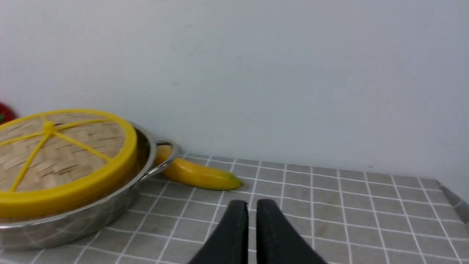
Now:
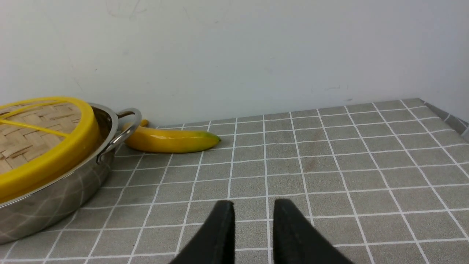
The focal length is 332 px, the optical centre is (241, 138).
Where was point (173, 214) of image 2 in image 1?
[187, 253]
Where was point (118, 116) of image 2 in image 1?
[157, 144]
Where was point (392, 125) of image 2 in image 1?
[405, 204]
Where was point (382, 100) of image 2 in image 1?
[401, 174]
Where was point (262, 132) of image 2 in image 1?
[282, 182]
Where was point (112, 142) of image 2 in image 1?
[148, 172]
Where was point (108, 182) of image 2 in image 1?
[134, 204]
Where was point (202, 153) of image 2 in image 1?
[222, 193]
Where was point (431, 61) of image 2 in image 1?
[454, 149]
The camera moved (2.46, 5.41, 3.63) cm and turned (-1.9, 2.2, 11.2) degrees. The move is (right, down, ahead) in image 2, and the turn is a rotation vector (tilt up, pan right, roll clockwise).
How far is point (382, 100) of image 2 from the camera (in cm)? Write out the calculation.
In image 1: (401, 174)
Lens distortion: small
Corrected for the turn = (401, 174) rotated by (1.9, -2.2, -11.2) degrees = (388, 133)
Shift in y = 133 - 100 = 33 px
Pixels from centre = 133 - 138 = -5 px
Depth = (focal length * move down - pixels from centre * move ahead) / shift = (332 * 5.41 - (-5) * 3.63) / 33 = (1796.12 - (-18.15)) / 33 = 1814.27 / 33 = 55.0 cm
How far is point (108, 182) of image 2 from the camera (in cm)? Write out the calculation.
In image 1: (134, 204)
Lens distortion: small
Corrected for the turn = (134, 204) rotated by (1.9, -2.2, -11.2) degrees = (135, 214)
Shift in y = 214 - 182 = 32 px
Pixels from centre = 214 - 138 = 76 px
Depth = (focal length * move down - pixels from centre * move ahead) / shift = (332 * 5.41 - 76 * 3.63) / 32 = (1796.12 - 275.88) / 32 = 1520.24 / 32 = 47.5 cm
